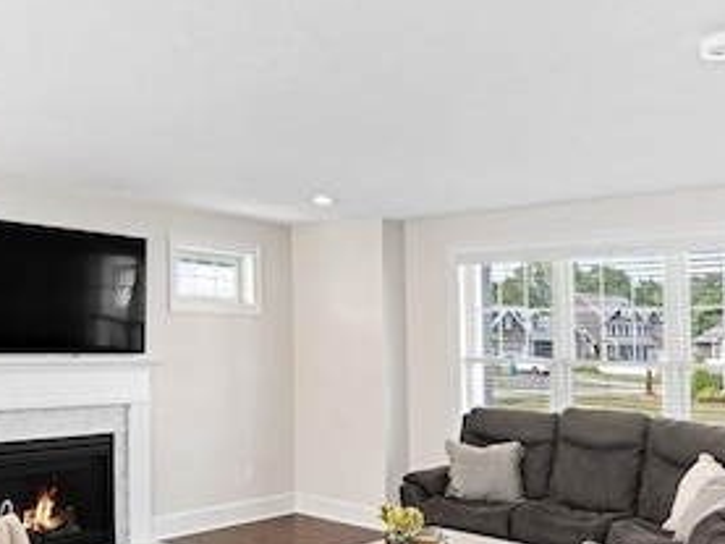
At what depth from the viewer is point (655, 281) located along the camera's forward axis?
5.70 meters

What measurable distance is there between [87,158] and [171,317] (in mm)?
1942

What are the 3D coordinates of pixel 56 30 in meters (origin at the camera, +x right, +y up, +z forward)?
(-1.03, 0.79, 2.76)

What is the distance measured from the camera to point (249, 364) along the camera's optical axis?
22.3 feet

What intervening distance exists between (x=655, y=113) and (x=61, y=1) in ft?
8.26

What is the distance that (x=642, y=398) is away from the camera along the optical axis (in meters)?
5.68

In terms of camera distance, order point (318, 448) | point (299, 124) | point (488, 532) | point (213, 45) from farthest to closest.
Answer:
1. point (318, 448)
2. point (488, 532)
3. point (299, 124)
4. point (213, 45)

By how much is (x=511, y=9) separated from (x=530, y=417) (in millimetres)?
3570

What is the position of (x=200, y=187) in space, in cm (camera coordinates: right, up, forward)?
(-108, 54, 538)

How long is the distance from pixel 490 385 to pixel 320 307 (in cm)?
161

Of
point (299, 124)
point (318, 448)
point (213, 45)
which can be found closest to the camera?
point (213, 45)

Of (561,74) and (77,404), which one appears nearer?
(561,74)

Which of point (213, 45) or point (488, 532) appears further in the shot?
point (488, 532)

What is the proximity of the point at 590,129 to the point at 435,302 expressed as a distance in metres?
2.83

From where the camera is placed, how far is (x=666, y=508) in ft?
15.6

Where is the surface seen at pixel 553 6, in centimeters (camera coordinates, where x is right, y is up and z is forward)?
(57, 78, 264)

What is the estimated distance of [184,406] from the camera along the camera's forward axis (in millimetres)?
6238

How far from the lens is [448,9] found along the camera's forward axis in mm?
2646

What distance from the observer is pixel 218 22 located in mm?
2708

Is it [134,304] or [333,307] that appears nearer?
[134,304]

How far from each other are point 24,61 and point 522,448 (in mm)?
3849

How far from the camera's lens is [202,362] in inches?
253

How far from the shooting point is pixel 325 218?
22.0ft
